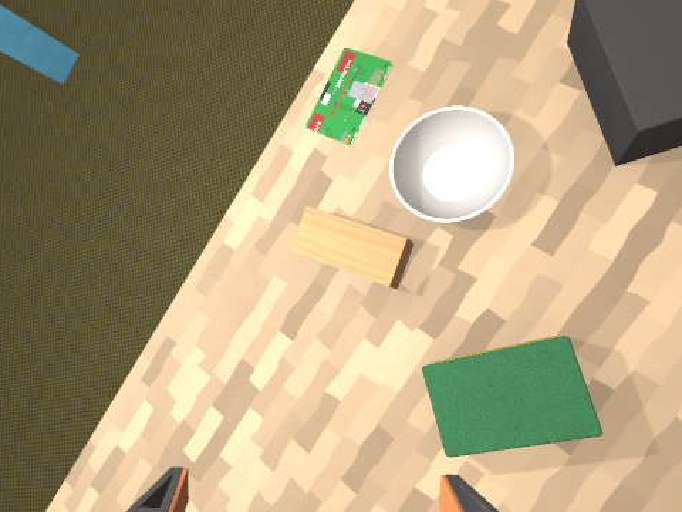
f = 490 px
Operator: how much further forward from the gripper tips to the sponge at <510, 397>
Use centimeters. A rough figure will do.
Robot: 18 cm.
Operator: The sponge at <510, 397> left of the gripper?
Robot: No.
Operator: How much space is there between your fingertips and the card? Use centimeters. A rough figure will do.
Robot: 39 cm.
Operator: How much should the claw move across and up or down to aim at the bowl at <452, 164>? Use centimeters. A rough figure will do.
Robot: Right 13 cm / up 10 cm.
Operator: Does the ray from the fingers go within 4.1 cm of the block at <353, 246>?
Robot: No.
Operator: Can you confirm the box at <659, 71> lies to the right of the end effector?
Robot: Yes.
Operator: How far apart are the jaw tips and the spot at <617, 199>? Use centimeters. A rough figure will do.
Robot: 34 cm.
